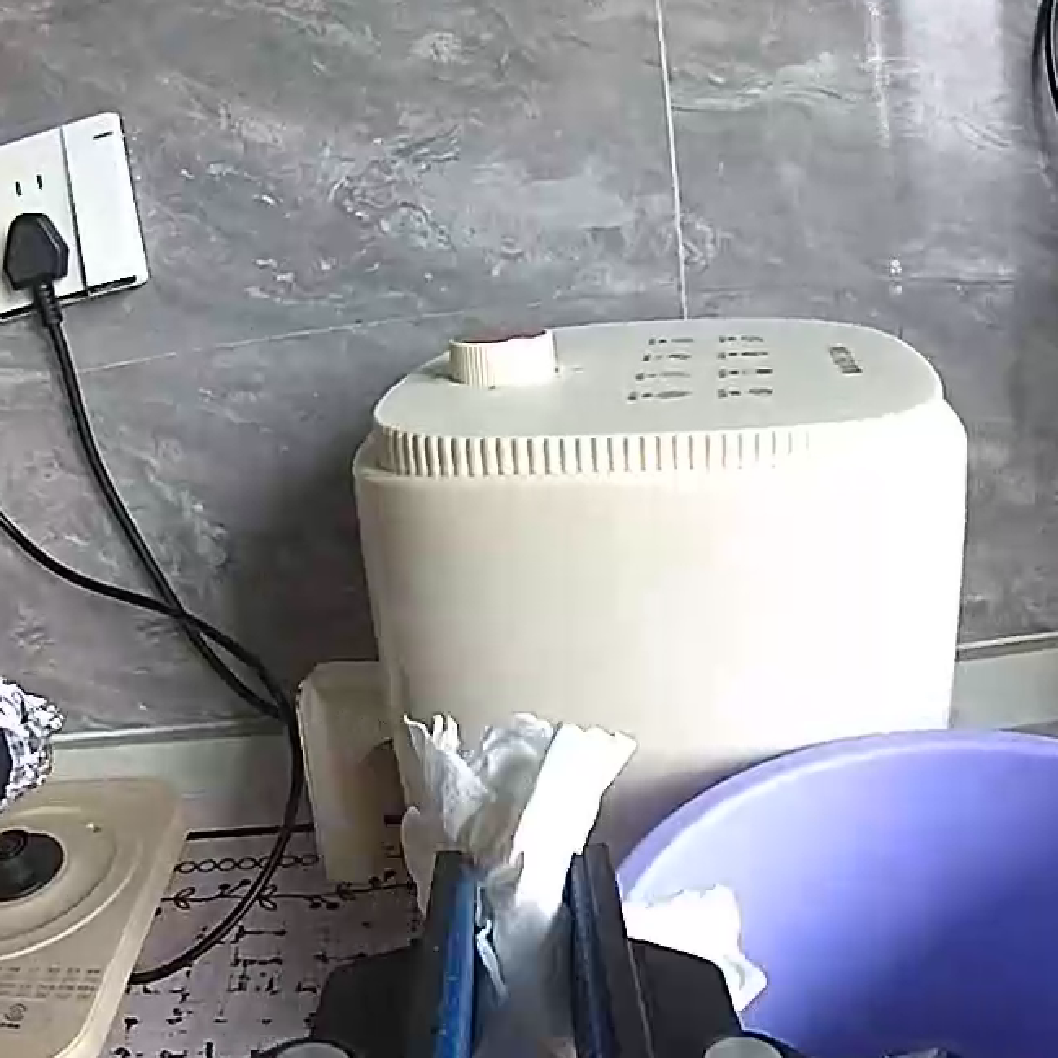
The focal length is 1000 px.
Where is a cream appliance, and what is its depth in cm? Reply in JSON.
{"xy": [695, 539], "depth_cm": 26.4}
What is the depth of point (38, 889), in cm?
46.6
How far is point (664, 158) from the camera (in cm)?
43.9
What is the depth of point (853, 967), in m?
0.295
